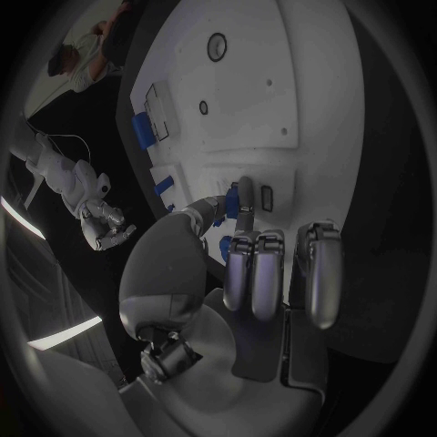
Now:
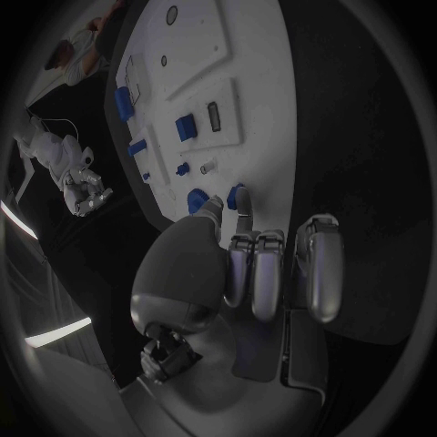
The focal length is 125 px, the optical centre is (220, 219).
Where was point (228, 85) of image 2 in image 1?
[291, 181]
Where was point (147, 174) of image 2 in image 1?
[172, 205]
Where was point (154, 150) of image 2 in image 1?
[182, 188]
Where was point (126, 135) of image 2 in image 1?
[143, 155]
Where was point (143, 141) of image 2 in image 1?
[169, 178]
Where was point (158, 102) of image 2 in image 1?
[191, 146]
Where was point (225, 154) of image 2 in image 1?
[269, 226]
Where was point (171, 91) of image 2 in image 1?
[213, 148]
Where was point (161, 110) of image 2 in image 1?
[194, 156]
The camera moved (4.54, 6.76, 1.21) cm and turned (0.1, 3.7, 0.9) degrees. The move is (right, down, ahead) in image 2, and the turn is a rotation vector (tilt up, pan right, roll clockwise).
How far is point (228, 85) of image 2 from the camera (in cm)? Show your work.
Same point in image 1: (291, 181)
Lens distortion: too large to triangulate
Depth ≈ 8.4 cm
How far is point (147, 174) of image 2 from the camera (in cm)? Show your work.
Same point in image 1: (172, 205)
Lens distortion: too large to triangulate
Depth ≈ 27.4 cm
